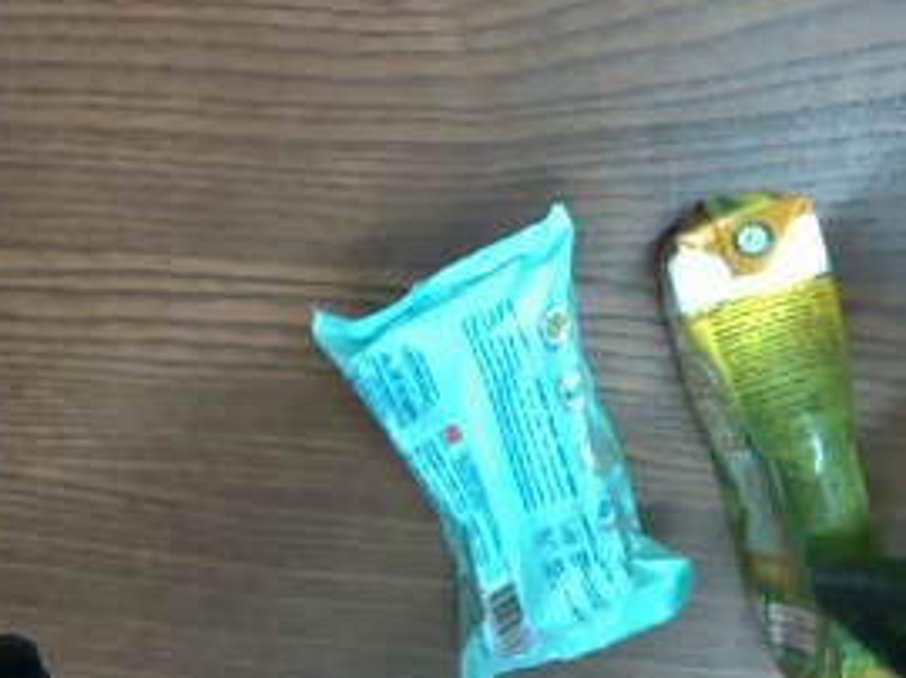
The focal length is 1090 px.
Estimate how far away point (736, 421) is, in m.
0.297
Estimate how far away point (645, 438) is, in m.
0.344
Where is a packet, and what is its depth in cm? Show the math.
Location: (461, 364)
Edges: (440, 273), (596, 648)
Size in pixels = √((596 − 440)² + (648 − 273)²) = 406 px
True size ≈ 11.9 cm
Depth = focal length × true size ÷ size in pixels = 1090 × 11.9 ÷ 406 = 31.9 cm
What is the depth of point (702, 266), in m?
0.290
